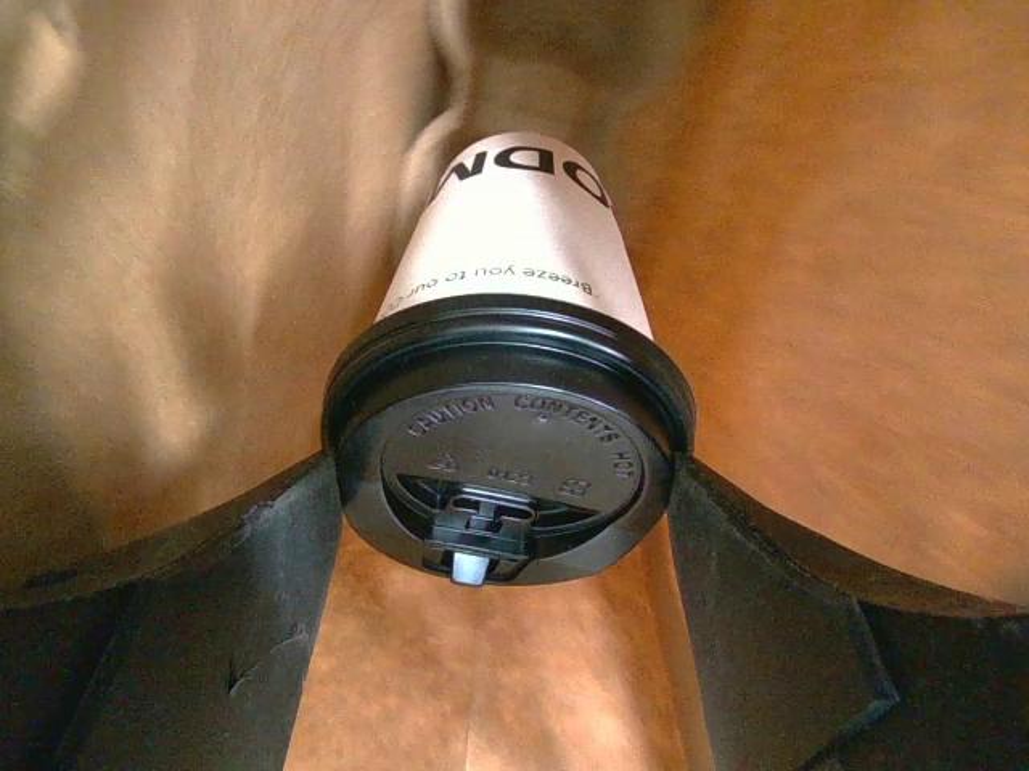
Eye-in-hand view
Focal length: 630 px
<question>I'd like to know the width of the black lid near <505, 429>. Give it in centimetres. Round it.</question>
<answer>About 8 centimetres across.</answer>
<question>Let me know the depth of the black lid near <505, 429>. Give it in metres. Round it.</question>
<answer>Its depth is about 0.13 metres.</answer>
